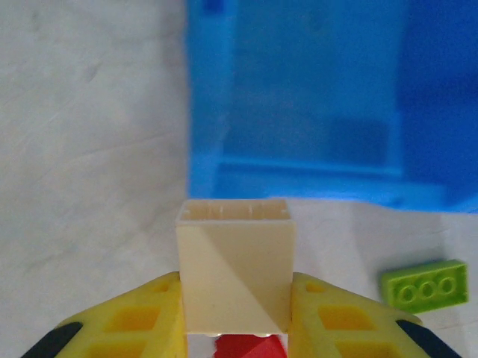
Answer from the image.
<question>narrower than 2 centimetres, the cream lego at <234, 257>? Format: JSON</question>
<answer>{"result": false}</answer>
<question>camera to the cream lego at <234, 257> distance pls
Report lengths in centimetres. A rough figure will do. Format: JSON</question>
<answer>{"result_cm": 8}</answer>
